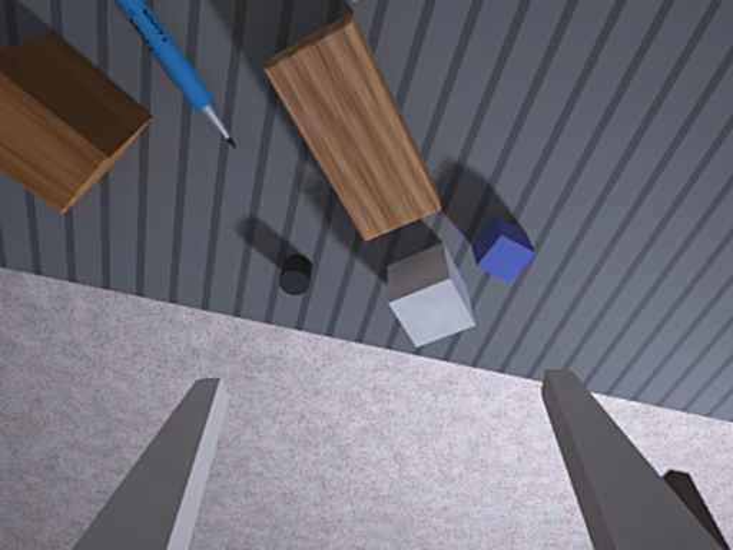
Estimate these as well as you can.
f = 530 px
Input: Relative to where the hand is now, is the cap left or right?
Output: left
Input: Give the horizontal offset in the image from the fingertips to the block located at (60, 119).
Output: 5.9 in left
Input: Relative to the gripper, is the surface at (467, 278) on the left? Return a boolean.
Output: false
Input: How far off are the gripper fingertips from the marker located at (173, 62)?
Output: about 9.3 in
